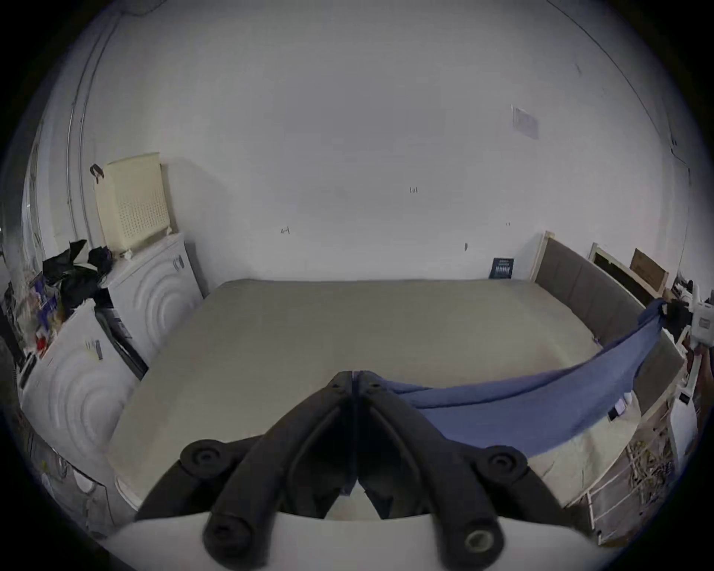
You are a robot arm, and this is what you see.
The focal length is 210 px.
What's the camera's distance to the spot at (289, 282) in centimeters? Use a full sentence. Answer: Looking through the camera, the spot at (289, 282) is about 109.8 cm away.
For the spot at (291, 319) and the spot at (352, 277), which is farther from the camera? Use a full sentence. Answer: Between the spot at (352, 277) and the spot at (291, 319), the one that lies farther from the camera is the spot at (352, 277).
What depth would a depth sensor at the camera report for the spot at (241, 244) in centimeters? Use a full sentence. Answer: In this image, the depth of the spot at (241, 244) is roughly 104.3 cm.
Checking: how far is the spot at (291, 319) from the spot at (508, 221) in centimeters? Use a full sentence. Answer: The distance from the spot at (291, 319) to the spot at (508, 221) is 126.3 cm.
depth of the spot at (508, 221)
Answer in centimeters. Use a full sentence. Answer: The distance between the lens and the spot at (508, 221) is 98.3 cm.
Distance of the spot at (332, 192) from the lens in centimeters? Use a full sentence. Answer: The range from the camera to the spot at (332, 192) is 92.9 cm.
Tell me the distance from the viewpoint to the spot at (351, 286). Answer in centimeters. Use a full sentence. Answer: The distance from the camera to the spot at (351, 286) is 106.5 cm.
